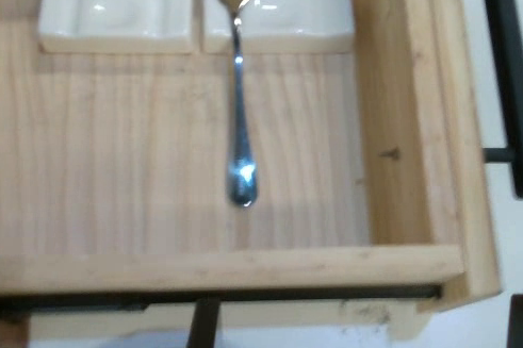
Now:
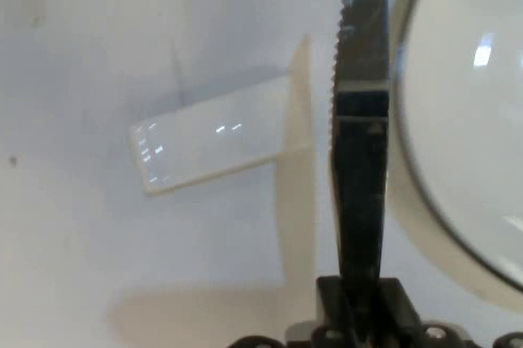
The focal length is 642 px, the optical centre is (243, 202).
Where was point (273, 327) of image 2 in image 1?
out of view
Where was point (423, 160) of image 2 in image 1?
out of view
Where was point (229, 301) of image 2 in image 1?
out of view
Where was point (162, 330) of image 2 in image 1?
out of view
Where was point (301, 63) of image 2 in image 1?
out of view
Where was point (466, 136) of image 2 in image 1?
out of view
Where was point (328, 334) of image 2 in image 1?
on the gripper
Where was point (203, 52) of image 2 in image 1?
out of view
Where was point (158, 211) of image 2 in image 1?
out of view
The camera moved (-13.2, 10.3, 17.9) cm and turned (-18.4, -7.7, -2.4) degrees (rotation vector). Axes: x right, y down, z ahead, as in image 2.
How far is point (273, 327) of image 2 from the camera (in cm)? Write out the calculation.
Same point in image 1: out of view, so can't triangulate
Depth by eye: about 27.7 cm
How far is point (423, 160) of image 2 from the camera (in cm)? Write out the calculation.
Same point in image 1: out of view, so can't triangulate
Depth by eye: about 25.2 cm
